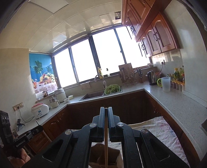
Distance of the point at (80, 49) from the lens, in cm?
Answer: Approximately 189.2 cm.
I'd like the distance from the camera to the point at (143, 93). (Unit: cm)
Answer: That's 114.1 cm.
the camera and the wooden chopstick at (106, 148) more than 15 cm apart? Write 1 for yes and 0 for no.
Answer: 0
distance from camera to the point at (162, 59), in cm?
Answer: Depth: 113.6 cm.
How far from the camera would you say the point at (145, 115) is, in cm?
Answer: About 122.1 cm.
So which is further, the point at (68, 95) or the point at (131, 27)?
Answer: The point at (68, 95), by depth.
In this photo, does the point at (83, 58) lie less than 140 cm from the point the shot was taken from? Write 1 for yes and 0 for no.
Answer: 0
